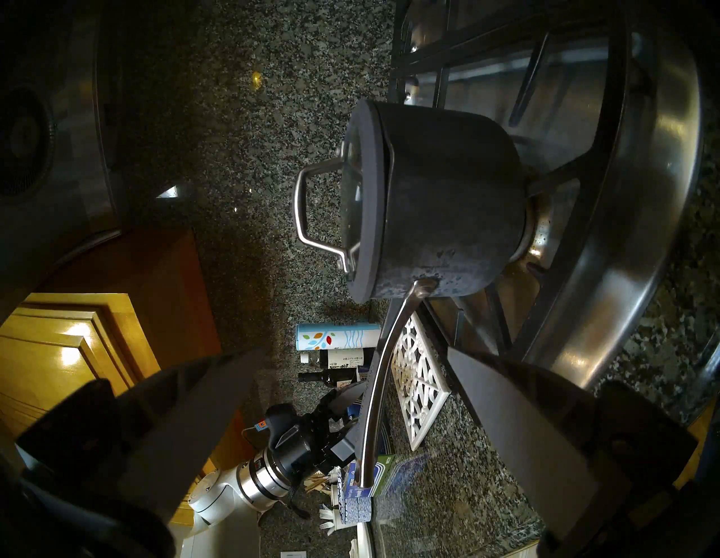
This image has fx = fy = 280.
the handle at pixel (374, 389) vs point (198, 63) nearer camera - the handle at pixel (374, 389)
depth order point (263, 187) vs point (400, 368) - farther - point (263, 187)
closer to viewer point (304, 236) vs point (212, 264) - point (304, 236)
